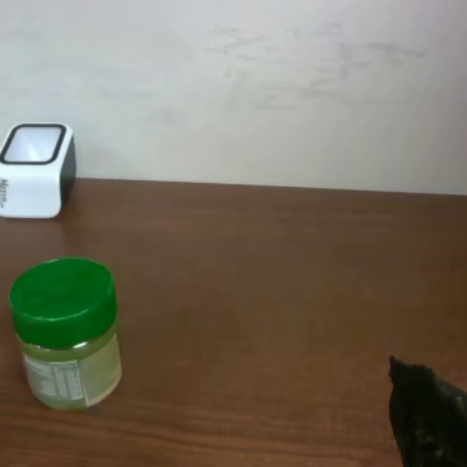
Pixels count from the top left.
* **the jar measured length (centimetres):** 10
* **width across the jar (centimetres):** 6
